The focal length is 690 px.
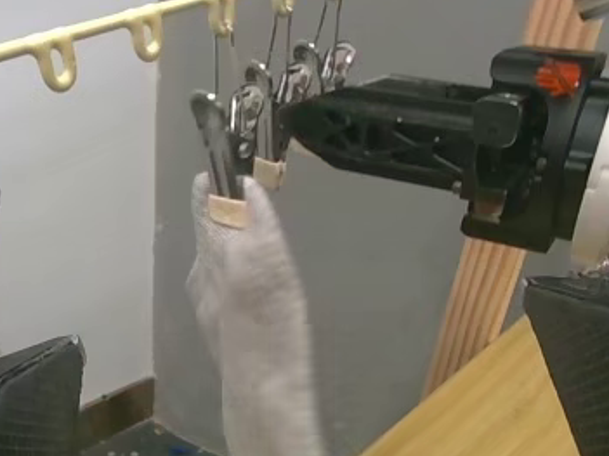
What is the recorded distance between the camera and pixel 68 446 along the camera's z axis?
94 millimetres

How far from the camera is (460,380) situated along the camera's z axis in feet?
1.87

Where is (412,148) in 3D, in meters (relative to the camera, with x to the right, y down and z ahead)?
(0.032, -0.024, 0.213)

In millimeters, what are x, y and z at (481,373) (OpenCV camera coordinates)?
(150, 124, 589)

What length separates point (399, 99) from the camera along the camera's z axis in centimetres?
21.3

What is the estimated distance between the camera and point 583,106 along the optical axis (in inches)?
8.00

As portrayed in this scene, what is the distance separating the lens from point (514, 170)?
20.6 centimetres

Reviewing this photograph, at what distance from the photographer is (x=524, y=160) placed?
205mm

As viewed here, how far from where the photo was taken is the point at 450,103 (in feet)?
0.68

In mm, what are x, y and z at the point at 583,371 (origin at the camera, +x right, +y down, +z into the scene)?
(36, 19, 90)

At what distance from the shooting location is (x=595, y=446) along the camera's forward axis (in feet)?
0.29

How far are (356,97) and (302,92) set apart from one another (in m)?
0.02

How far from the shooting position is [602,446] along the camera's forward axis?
0.280 feet
